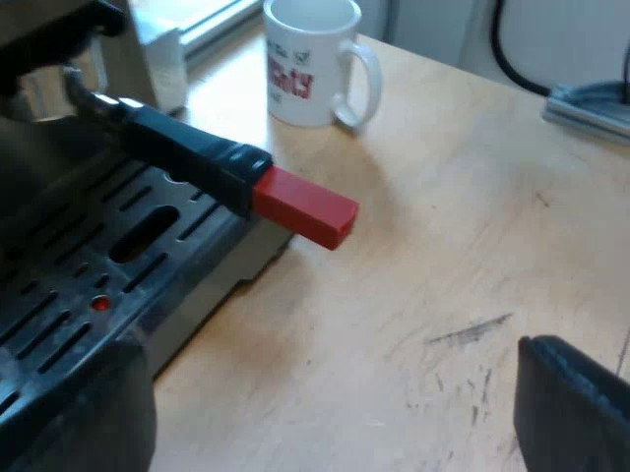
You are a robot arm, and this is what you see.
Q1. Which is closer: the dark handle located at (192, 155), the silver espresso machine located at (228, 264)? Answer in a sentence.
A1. Of the dark handle located at (192, 155) and the silver espresso machine located at (228, 264), the camera is closer to the dark handle.

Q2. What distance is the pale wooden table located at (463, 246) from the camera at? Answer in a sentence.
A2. The pale wooden table located at (463, 246) sits 0.464 m from the camera.

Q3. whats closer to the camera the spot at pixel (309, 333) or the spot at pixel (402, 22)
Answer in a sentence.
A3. The spot at pixel (309, 333) and the spot at pixel (402, 22) differ in depth, and the closer of them is the spot at pixel (309, 333).

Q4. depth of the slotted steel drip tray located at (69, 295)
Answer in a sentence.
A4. From where the picture was taken, the slotted steel drip tray located at (69, 295) is about 0.338 m away.

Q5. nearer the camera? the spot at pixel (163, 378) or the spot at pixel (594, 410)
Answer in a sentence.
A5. Between the spot at pixel (163, 378) and the spot at pixel (594, 410), the one closer to the camera is the spot at pixel (594, 410).

